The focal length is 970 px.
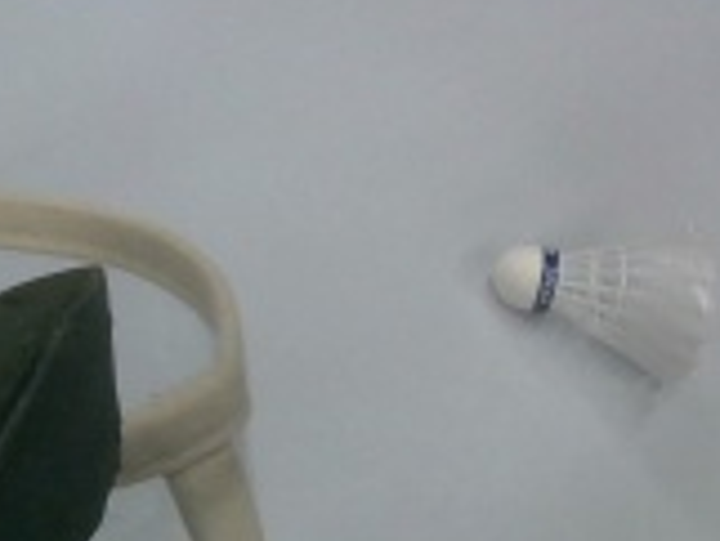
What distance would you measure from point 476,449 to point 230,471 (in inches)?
8.97

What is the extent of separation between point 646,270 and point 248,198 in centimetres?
15.2

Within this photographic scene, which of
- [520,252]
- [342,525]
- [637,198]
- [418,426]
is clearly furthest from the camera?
[637,198]

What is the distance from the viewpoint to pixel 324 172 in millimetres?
389

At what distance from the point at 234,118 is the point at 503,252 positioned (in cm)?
12.2

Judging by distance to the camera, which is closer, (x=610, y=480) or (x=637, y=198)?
(x=610, y=480)

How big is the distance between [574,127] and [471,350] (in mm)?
141

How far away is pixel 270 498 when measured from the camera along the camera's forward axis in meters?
0.32

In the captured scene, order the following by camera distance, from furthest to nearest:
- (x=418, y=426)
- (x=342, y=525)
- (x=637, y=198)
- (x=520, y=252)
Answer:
(x=637, y=198), (x=520, y=252), (x=418, y=426), (x=342, y=525)

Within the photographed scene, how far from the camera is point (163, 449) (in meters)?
0.13

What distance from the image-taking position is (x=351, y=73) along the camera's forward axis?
0.42m

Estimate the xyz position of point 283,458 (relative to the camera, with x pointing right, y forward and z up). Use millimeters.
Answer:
(-25, 325, -63)

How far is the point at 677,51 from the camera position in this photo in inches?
20.22

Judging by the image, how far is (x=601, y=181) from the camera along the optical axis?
0.44m

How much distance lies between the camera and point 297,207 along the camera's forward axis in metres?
0.38

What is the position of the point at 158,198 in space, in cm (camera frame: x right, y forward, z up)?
(-7.3, 35.5, 2.6)

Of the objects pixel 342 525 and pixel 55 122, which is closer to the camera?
pixel 342 525

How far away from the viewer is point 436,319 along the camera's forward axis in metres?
0.38

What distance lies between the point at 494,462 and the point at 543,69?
0.20 m

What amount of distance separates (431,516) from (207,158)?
0.16 meters

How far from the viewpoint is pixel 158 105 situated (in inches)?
14.75

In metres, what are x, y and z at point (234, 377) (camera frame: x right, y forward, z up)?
(-0.018, 0.136, -0.015)

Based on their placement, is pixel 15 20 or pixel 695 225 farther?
pixel 695 225
